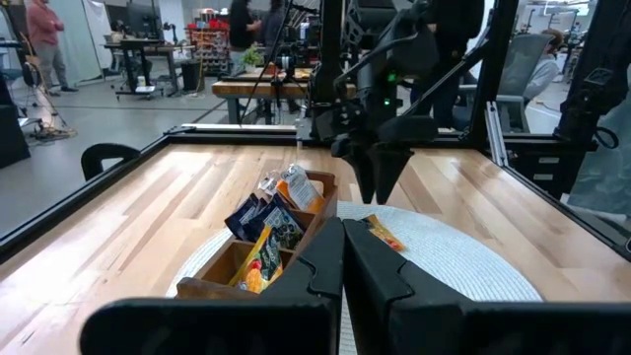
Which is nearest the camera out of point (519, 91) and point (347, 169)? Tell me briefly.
Looking at point (519, 91) and point (347, 169), the camera sits closer to point (347, 169).
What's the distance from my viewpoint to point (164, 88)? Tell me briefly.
Point (164, 88) lies at roughly 462.6 centimeters from the camera.
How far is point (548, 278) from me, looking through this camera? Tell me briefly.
Measured from the camera, point (548, 278) is 34.0 centimeters away.
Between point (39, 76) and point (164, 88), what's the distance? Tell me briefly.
Point (39, 76) and point (164, 88) sit about 144.0 centimeters from each other.
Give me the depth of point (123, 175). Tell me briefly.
The estimated depth of point (123, 175) from the camera is 60.2 centimeters.
